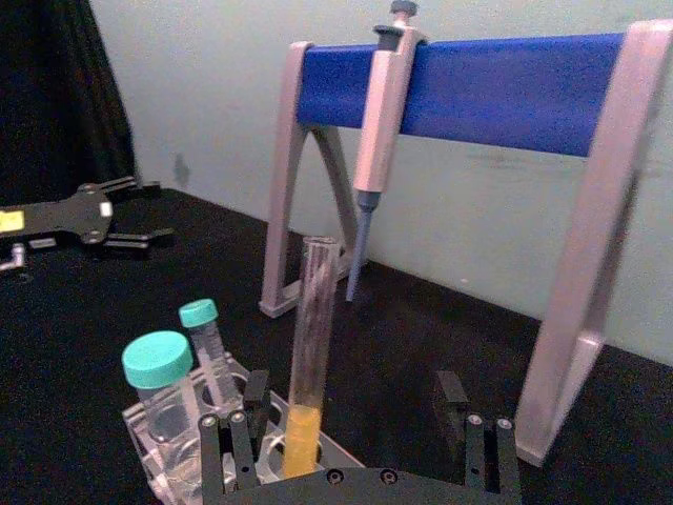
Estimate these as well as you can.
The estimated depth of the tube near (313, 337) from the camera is 206mm.
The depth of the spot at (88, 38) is 835mm.
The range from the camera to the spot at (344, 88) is 355mm.
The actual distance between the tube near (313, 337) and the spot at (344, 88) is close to 237mm.
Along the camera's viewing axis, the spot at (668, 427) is 307mm out.
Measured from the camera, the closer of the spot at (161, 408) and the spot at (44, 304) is the spot at (161, 408).
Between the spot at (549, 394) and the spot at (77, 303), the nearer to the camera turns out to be the spot at (549, 394).
